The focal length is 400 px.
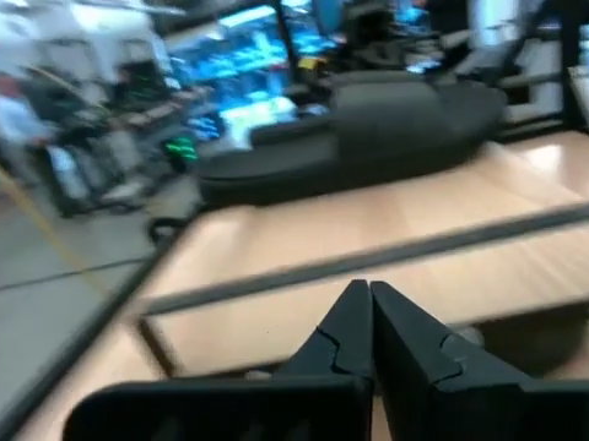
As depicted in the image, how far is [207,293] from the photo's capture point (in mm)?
158

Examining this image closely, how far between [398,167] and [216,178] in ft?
0.454

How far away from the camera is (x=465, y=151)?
26.7 cm

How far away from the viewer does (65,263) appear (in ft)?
10.585

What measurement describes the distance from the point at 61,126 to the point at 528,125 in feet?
13.461

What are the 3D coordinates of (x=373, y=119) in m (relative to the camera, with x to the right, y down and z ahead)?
(0.055, -0.070, 0.273)

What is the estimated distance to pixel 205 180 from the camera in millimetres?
319

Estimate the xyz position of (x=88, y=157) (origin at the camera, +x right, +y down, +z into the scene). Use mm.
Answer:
(-2063, -637, 4204)

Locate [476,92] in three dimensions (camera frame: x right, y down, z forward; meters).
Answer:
(0.156, -0.110, 0.327)

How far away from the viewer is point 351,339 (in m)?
0.070

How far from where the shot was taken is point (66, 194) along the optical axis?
415.8 centimetres

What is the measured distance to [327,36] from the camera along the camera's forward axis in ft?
3.476

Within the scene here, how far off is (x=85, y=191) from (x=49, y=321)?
6.905 ft

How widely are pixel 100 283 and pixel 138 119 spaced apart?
7.293 ft

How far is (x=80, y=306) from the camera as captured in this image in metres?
2.483

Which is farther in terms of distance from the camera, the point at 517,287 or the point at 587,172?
the point at 587,172

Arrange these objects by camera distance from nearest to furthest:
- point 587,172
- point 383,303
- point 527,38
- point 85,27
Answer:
1. point 383,303
2. point 587,172
3. point 527,38
4. point 85,27

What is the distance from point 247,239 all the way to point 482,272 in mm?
164

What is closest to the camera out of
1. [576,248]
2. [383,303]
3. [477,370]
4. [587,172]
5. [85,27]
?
[477,370]

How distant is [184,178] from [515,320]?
462.5 centimetres

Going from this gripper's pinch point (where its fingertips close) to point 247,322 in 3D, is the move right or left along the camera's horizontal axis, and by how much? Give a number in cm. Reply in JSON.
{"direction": "left", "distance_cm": 4.2}

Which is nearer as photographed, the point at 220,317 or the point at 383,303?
the point at 383,303

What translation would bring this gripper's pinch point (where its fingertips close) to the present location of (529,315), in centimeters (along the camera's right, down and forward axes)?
(6.8, 1.6, 3.3)

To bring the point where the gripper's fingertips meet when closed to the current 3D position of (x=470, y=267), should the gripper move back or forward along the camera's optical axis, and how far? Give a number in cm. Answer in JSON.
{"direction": "forward", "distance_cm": 6.5}

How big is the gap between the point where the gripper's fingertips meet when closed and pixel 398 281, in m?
0.081

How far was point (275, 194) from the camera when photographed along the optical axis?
0.998 ft

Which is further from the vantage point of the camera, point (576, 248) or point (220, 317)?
point (220, 317)
